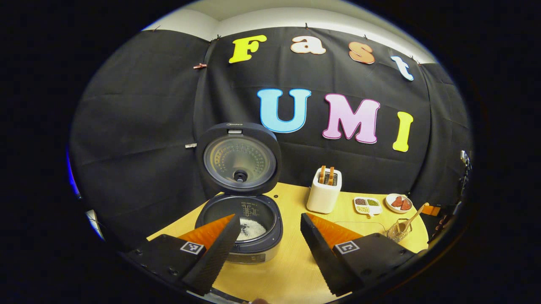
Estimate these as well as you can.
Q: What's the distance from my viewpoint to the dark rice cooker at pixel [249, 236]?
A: 347 mm or so.
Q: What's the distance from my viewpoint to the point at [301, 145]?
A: 784 mm or so.
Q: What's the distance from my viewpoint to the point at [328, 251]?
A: 64 mm or so.
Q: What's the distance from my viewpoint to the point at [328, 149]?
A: 739 mm or so.
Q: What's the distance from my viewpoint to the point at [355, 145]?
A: 679 mm or so.
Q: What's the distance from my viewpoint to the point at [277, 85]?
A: 739 mm or so.
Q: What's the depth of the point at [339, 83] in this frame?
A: The camera is 618 mm from the point at [339, 83].
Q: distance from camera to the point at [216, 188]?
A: It's about 410 mm away.
